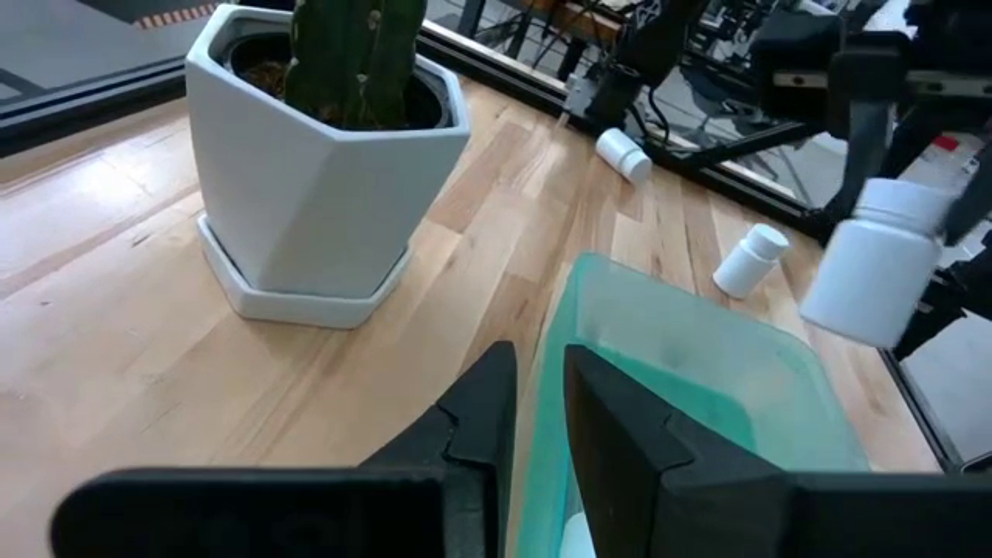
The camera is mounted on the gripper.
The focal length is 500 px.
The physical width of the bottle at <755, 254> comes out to 3.9 centimeters.
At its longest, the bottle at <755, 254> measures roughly 7.6 centimeters.
